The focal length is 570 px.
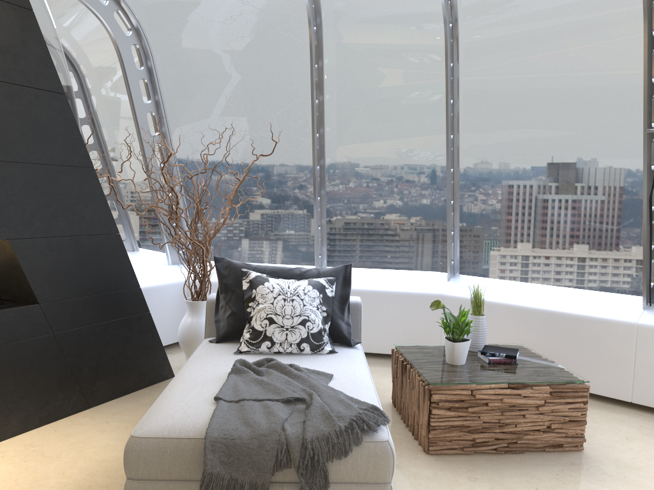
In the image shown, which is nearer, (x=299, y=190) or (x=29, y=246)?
(x=29, y=246)

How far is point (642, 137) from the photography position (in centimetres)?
405

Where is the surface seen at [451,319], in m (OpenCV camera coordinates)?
(0.78, 0.47, 3.56)

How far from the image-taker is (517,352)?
365 cm

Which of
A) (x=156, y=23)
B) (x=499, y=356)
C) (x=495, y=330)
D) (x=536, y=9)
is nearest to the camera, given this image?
(x=499, y=356)

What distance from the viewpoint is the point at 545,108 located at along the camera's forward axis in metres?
4.42

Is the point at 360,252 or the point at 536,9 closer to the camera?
the point at 536,9

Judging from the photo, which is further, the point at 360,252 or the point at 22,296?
the point at 360,252

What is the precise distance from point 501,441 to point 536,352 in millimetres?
876

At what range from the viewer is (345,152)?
17.1 ft

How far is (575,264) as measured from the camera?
4.67 meters

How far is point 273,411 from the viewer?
8.28 ft

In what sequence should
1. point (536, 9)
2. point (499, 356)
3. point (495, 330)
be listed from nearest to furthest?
point (499, 356), point (536, 9), point (495, 330)

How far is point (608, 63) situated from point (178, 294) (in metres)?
4.03

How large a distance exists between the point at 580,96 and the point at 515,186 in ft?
2.90

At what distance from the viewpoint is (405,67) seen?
4.87 meters

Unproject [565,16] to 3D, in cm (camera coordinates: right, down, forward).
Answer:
(173, -166, 410)

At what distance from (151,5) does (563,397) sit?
441 cm

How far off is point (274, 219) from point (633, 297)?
320 cm

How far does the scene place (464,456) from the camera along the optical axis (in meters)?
3.22

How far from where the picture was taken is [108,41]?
484 cm

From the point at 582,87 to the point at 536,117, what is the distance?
0.41m

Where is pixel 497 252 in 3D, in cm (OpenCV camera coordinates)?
(154, 7, 510)
